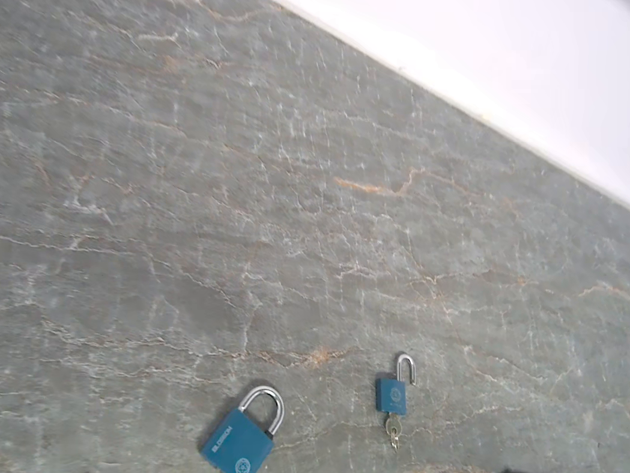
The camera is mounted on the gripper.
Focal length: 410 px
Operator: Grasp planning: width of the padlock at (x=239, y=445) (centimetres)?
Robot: About 3.7 cm.
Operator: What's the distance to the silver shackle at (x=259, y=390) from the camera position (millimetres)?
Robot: The depth is 290 mm.
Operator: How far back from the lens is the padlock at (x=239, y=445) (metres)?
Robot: The padlock at (x=239, y=445) sits about 0.267 m away.
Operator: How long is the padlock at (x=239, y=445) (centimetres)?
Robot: Roughly 6.2 cm at its longest.
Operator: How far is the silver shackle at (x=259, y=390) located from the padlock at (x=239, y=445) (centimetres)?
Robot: About 3.8 cm.
